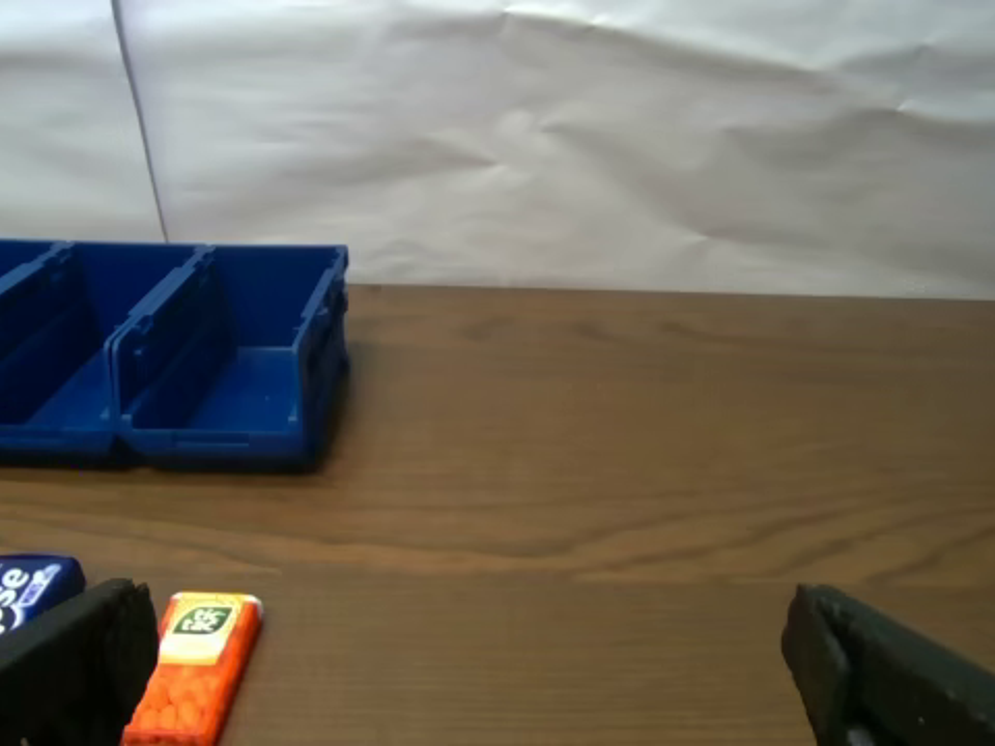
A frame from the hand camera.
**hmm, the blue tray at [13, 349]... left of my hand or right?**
left

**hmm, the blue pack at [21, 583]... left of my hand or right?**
left

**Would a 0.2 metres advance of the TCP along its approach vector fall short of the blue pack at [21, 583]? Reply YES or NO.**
NO

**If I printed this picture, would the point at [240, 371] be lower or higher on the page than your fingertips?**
higher

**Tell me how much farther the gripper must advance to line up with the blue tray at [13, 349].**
about 0.288 metres

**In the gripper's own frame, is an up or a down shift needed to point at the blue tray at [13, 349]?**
down

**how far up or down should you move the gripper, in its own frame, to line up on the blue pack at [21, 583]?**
0.136 metres down

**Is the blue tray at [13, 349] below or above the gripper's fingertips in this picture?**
above

